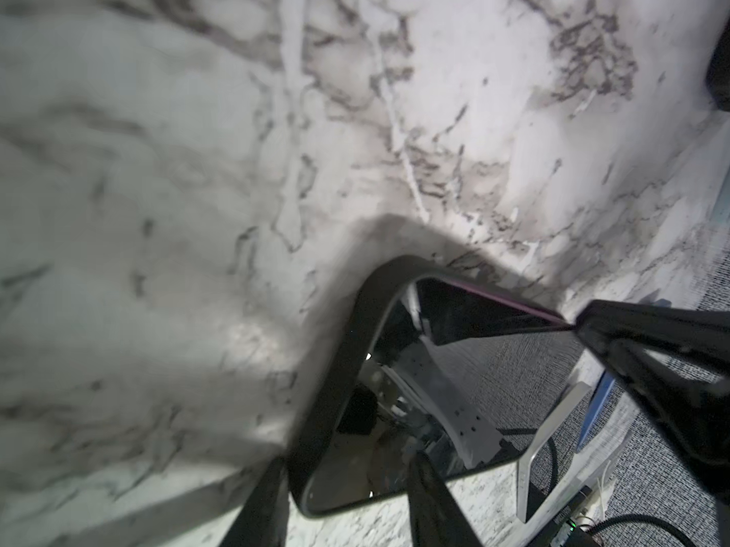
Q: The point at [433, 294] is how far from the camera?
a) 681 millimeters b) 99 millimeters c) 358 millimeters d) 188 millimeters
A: b) 99 millimeters
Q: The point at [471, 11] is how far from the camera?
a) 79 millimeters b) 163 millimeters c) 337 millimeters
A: a) 79 millimeters
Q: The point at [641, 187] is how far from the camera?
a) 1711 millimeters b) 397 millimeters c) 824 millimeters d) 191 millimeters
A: d) 191 millimeters
